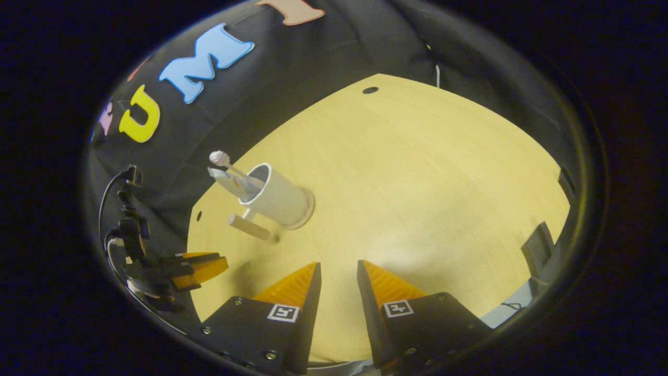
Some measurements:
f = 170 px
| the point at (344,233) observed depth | 10.8 inches |
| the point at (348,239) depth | 10.4 inches |
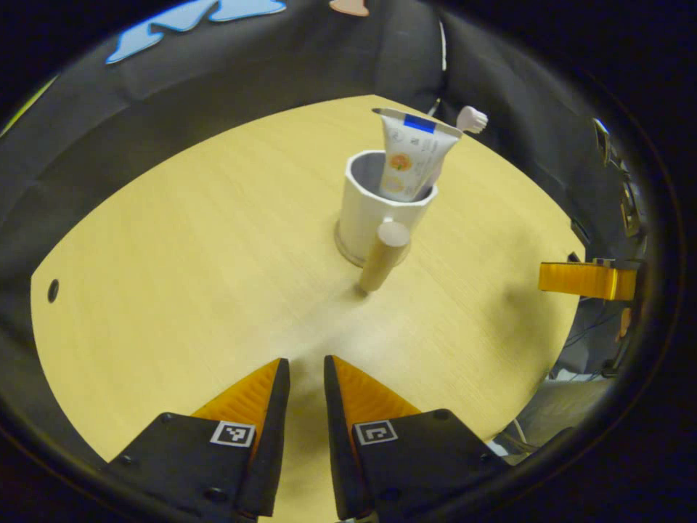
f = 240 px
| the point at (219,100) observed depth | 11.8 inches |
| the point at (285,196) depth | 10.8 inches |
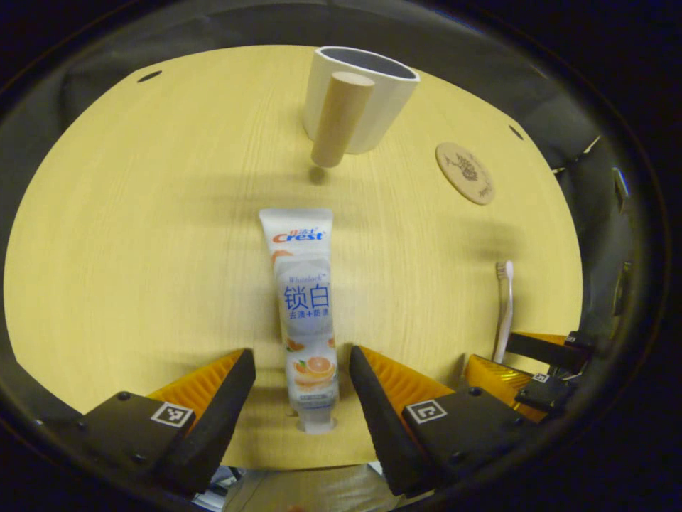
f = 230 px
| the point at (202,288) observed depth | 5.4 inches |
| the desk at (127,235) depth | 4.9 inches |
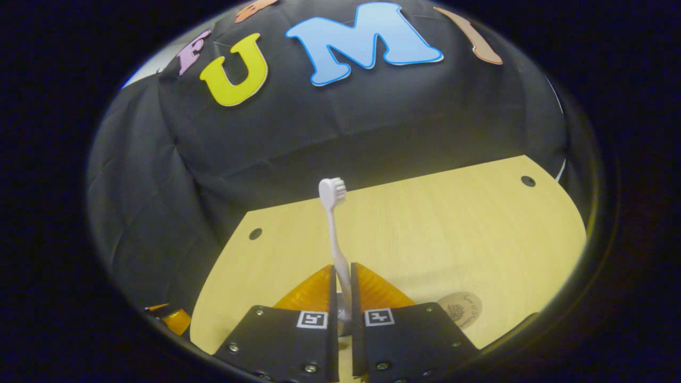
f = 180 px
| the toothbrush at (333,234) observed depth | 6.0 inches |
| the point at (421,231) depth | 12.8 inches |
